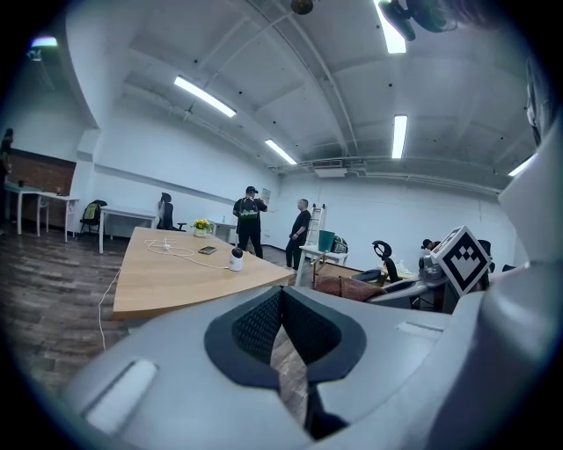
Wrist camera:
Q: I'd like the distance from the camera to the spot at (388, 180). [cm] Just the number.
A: 323.6
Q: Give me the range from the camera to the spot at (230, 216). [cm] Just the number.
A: 401.1
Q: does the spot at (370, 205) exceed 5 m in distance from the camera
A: No
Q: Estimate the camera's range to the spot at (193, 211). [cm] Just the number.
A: 310.8
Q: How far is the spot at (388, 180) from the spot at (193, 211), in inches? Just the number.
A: 219.5
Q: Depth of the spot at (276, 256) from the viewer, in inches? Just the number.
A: 157.5
